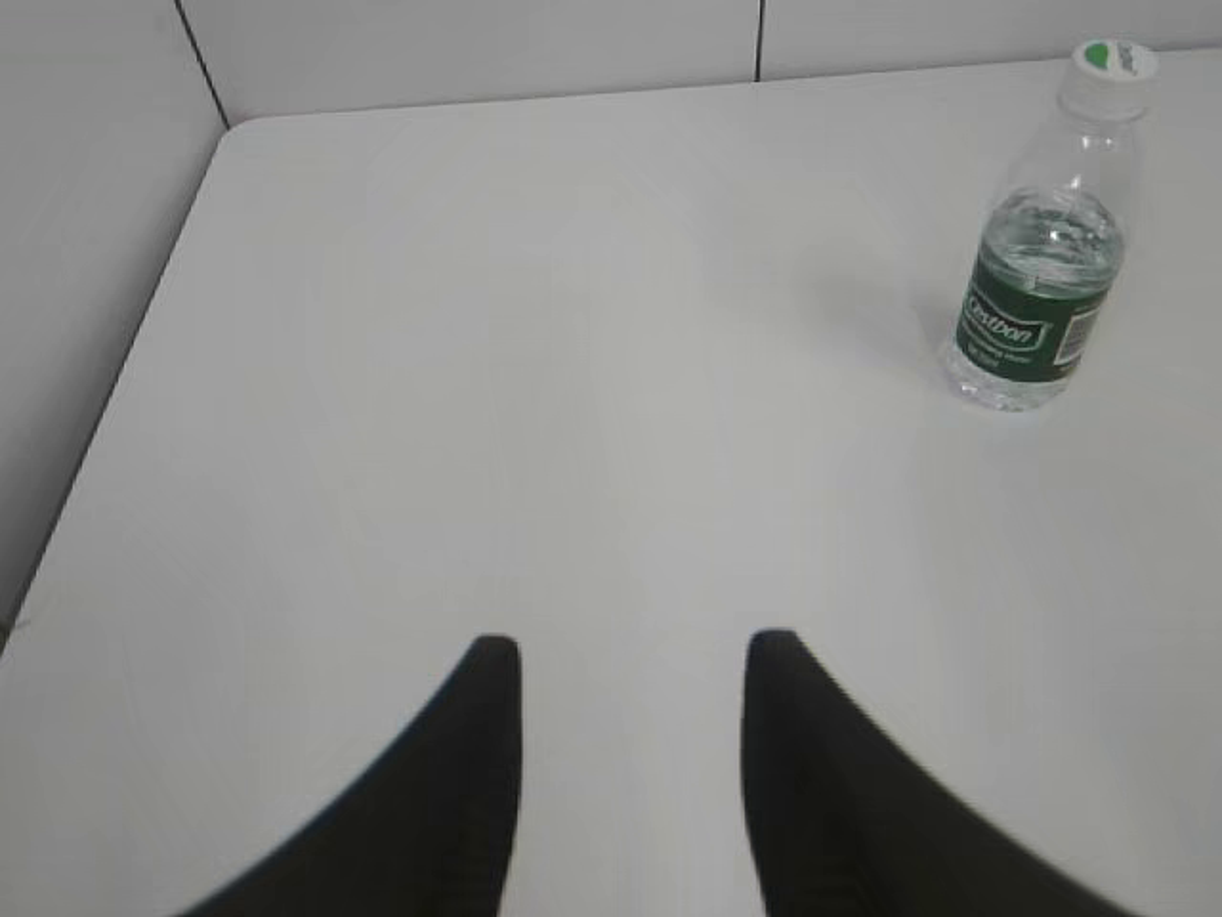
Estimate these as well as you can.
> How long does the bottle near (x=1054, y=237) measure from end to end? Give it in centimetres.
~17 cm
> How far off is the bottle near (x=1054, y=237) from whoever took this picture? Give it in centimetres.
~40 cm
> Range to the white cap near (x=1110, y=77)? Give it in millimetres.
~369 mm
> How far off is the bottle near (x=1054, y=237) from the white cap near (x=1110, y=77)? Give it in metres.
~0.07 m
